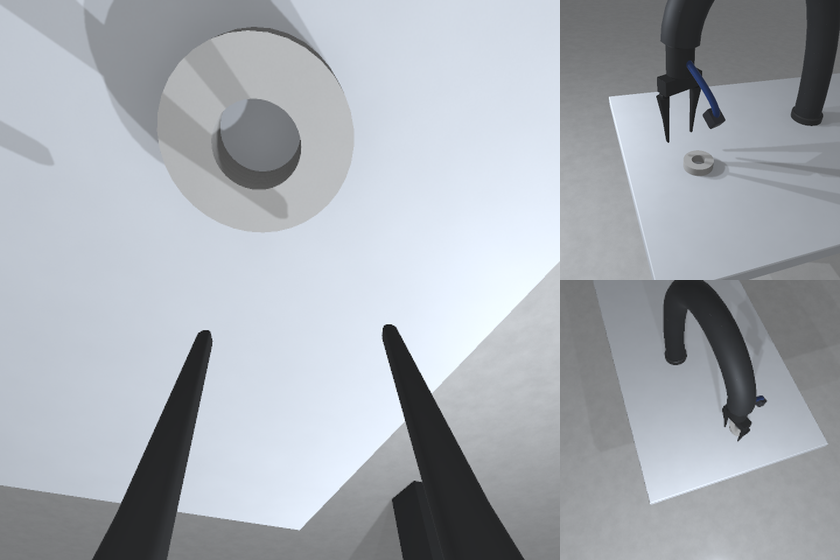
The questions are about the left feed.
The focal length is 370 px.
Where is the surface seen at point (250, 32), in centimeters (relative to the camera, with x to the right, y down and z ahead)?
(-0.8, -7.5, 11.2)

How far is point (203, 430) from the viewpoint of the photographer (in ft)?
0.917

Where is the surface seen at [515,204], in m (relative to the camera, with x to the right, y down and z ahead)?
(0.106, -0.034, 0.161)

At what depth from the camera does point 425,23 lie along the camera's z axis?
0.124 meters

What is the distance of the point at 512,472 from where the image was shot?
1.572 meters

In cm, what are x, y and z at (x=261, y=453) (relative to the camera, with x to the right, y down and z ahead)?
(-1.3, 13.9, 29.8)

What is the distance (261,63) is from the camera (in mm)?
117

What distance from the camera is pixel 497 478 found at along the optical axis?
1600mm

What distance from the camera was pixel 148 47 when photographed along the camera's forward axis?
0.434ft

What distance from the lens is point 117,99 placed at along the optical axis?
0.143m

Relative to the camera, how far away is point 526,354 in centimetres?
112.2

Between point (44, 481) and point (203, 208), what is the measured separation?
0.331 meters

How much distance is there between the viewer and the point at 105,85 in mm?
141
